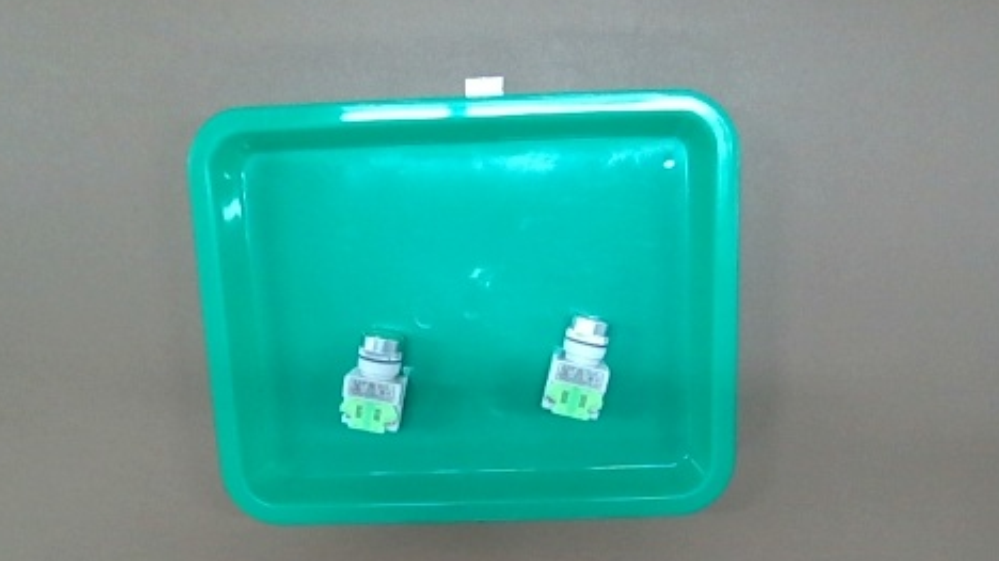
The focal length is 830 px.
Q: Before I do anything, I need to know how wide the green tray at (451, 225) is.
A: approximately 32.9 centimetres
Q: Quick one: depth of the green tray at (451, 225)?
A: approximately 52.9 centimetres
